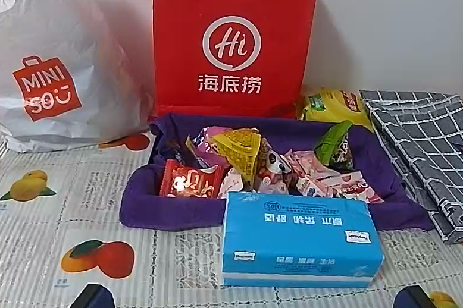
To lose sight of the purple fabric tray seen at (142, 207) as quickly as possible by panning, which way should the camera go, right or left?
Right
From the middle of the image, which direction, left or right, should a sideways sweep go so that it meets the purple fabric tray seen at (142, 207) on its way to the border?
Left
